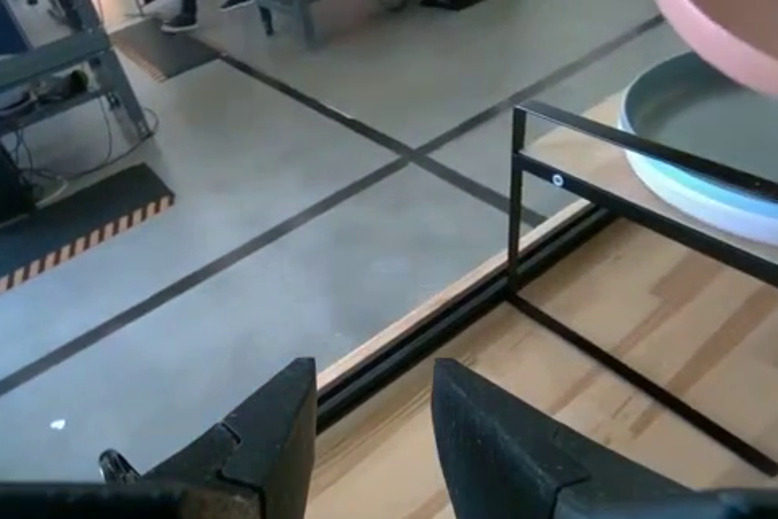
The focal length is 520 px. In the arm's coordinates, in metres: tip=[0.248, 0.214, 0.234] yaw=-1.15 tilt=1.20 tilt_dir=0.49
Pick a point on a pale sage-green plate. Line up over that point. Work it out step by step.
Pale sage-green plate: pixel (717, 126)
Going straight down, the gripper lands: below the image
Gap right in the image ≈ 0.211 m
Gap up in the image ≈ 0.231 m
Image right, in the arm's axes = (cos(yaw), sin(yaw)) = (cos(-1.15), sin(-1.15)) = (0.408, -0.913)
Image up, in the arm's axes = (-sin(yaw), cos(yaw)) = (0.913, 0.408)
Move = gap right × image right + gap up × image up = 0.211 × (0.408, -0.913) + 0.231 × (0.913, 0.408) = (0.297, -0.098) m
Target = tip + move = (0.248, 0.214) + (0.297, -0.098) = (0.545, 0.116) m
Length of the move = √(0.297² + (-0.098)²) = 0.313 m
Lined up to begin with (within 0.02 m)? 0.313 ≥ 0.02, so no
